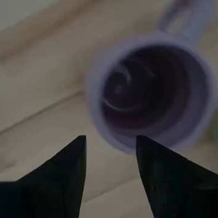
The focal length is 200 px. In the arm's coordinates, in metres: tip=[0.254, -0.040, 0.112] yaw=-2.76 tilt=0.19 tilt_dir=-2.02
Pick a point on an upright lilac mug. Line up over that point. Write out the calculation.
Upright lilac mug: pixel (152, 91)
Where the gripper would land: (89, 103)
Error right in the image: about 0.057 m
Error up in the image: about 0.019 m
Image right, in the arm's axes = (cos(yaw), sin(yaw)) = (cos(-2.76), sin(-2.76)) = (-0.928, -0.372)
Image up, in the arm's axes = (-sin(yaw), cos(yaw)) = (0.372, -0.928)
Move = error right * image right + error up * image up = 0.057 * (-0.928, -0.372) + 0.019 * (0.372, -0.928) = (-0.046, -0.039) m
Goal = tip + move = (0.254, -0.040) + (-0.046, -0.039) = (0.208, -0.079) m
Distance to move = sqrt((-0.046)^2 + (-0.039)^2) = 0.060 m
Lined up already (within 0.02 m)? 0.060 >= 0.02, so no
